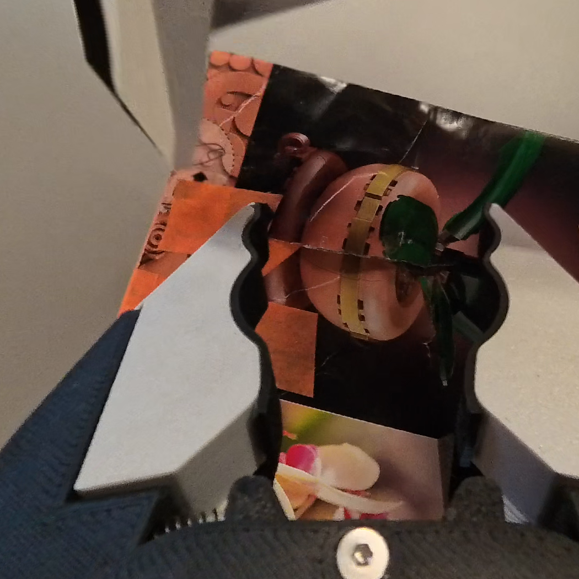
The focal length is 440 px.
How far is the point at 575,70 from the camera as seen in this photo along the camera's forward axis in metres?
0.211

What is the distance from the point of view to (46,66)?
251mm

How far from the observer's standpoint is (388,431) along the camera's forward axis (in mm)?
137

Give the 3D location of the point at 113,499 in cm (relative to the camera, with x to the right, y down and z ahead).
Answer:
(-2.2, 2.8, 6.9)

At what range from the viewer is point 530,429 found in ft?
0.209

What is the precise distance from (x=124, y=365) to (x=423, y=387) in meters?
0.088

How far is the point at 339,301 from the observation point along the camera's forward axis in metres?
0.145

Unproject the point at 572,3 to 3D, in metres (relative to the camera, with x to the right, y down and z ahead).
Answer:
(0.165, -0.166, 0.217)

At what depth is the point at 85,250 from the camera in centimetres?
23.4

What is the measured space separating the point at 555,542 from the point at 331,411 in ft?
0.307

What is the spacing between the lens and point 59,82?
24.9cm

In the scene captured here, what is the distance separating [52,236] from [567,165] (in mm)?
230

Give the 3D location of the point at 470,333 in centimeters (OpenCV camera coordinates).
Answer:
(6.0, 1.5, 13.7)

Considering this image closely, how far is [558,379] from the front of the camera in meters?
0.070

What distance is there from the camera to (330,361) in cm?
14.3
